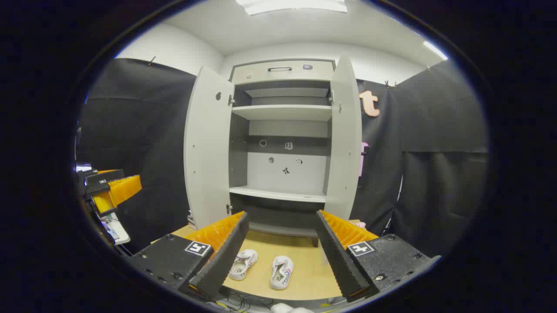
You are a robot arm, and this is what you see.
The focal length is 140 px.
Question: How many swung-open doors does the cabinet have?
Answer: Two

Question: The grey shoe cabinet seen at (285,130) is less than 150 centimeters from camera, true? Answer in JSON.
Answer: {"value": true}

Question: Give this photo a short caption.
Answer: Open cabinet with shoes in front

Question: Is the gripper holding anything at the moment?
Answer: No, its fingers are open and nothing is between them in its grasp.

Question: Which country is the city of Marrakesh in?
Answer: Marrakesh is in Morocco.

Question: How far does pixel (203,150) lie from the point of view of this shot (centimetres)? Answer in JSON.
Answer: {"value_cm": 44.5}

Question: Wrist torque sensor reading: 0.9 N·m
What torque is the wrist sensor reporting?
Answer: 0.9 N·m

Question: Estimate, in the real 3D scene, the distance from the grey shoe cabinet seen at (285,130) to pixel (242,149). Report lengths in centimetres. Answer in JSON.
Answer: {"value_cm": 28.8}

